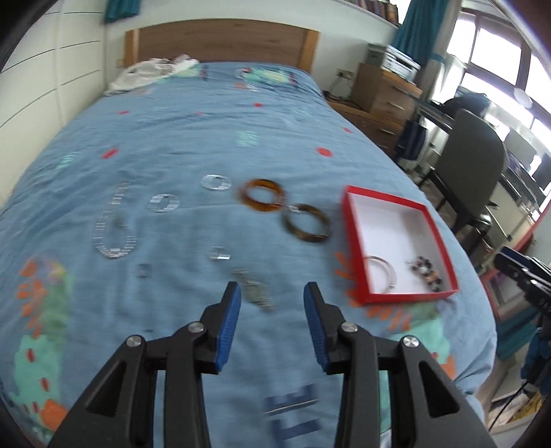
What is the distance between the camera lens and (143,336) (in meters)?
0.185

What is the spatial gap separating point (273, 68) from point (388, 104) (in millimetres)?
983

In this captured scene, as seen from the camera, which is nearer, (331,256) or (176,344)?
(176,344)

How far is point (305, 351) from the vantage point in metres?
0.206

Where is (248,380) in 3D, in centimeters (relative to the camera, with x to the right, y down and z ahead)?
(-2.5, 15.2, 17.8)

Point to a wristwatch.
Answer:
(256, 291)

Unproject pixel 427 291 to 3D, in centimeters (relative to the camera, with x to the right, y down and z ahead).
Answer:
(26.3, 10.0, 28.0)

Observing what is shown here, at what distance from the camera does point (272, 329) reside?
0.217 m

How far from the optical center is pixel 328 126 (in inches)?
27.30

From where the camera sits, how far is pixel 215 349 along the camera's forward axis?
0.069 meters

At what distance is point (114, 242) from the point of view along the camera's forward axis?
244 millimetres

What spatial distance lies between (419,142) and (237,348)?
1.913 meters

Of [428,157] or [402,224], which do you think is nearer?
[402,224]

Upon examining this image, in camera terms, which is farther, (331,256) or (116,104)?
(116,104)

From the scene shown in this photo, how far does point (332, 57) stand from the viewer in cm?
131.6

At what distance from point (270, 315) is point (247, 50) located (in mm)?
1772

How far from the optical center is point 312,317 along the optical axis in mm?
96

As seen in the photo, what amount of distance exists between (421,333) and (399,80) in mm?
1832
